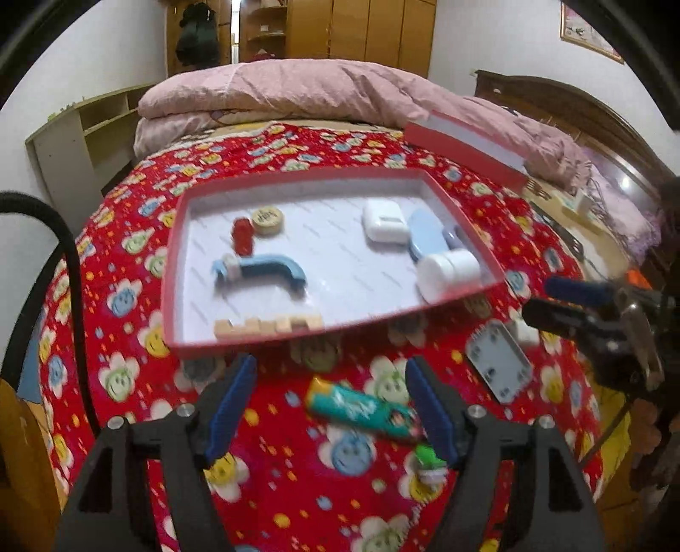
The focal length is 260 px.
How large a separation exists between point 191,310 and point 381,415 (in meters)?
0.158

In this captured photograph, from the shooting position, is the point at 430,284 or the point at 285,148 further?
the point at 285,148

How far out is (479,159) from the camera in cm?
40.1

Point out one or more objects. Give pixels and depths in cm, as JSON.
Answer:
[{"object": "notched wooden strip", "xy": [268, 326], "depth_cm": 17.5}, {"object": "teal tube", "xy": [361, 414], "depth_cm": 14.9}, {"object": "red flower-print bedspread", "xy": [140, 238], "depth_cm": 22.2}, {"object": "round wooden token", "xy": [267, 221], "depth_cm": 22.8}, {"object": "shallow red box", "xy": [170, 272], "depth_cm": 17.1}]

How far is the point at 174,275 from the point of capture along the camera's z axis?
0.177 meters

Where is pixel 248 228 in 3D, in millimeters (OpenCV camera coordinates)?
(-71, -54, 218)

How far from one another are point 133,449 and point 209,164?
1.344ft

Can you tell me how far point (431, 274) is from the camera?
0.195m

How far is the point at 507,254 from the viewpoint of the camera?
25.7 cm

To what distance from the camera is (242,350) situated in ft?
0.534

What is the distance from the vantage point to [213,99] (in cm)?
54.2

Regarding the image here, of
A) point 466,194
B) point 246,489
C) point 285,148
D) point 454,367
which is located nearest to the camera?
point 246,489

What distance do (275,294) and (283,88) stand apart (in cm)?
71.9

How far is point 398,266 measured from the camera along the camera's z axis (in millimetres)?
230

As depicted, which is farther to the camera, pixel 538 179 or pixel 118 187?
pixel 538 179

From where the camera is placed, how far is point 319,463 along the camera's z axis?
0.452 ft

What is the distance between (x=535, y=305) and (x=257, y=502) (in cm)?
20.9

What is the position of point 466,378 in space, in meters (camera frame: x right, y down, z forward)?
(0.109, 0.070, 0.178)
